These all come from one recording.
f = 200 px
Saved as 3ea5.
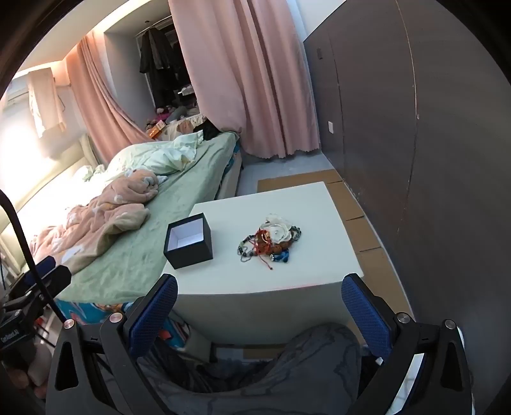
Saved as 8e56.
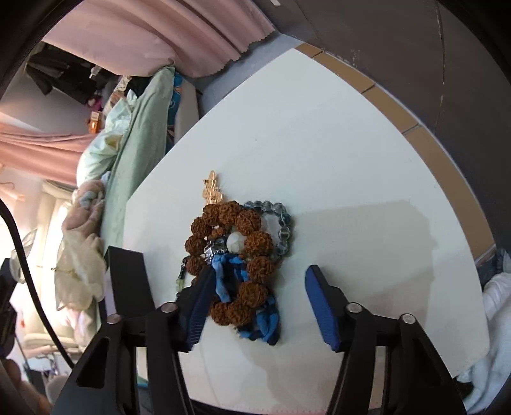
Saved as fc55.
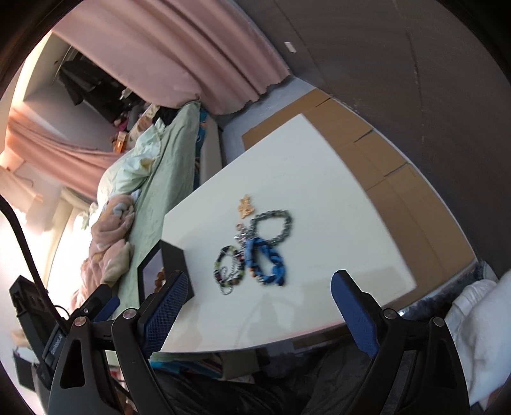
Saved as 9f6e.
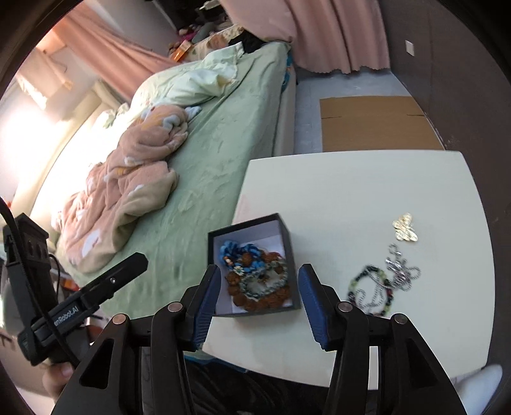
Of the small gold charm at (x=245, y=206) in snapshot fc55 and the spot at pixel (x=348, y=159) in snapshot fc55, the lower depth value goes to the small gold charm at (x=245, y=206) in snapshot fc55.
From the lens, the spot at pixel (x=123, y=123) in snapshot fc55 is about 195.8cm away.
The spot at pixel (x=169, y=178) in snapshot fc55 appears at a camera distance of 67.5cm.
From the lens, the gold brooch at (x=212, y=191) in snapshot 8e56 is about 19.3cm away.
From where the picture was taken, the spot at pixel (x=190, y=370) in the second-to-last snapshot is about 35.9cm away.
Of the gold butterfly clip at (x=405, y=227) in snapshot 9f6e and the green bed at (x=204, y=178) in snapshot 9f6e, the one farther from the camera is the green bed.
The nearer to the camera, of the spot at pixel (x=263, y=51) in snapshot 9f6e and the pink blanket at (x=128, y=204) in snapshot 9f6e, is the pink blanket at (x=128, y=204) in snapshot 9f6e.
